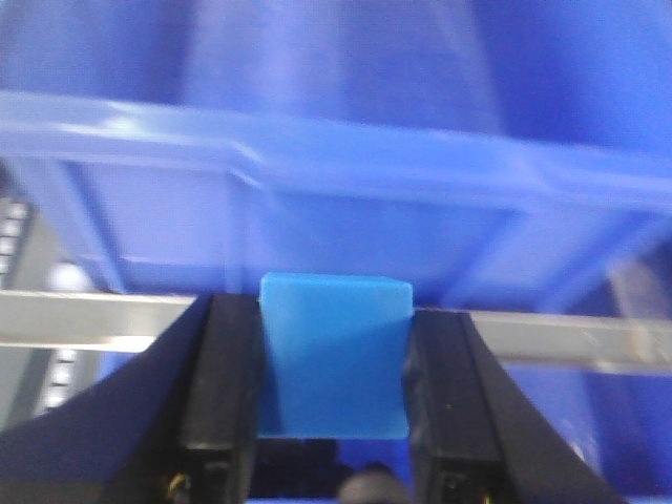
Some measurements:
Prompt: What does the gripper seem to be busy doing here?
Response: It seems to be holding a small block in front of a bin, perhaps to move or drop it.

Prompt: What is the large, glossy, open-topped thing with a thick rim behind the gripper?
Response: A plastic bin

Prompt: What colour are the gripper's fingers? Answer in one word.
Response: Black

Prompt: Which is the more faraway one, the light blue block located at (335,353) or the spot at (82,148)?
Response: spot at (82,148)

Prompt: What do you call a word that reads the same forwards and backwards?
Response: A palindrome

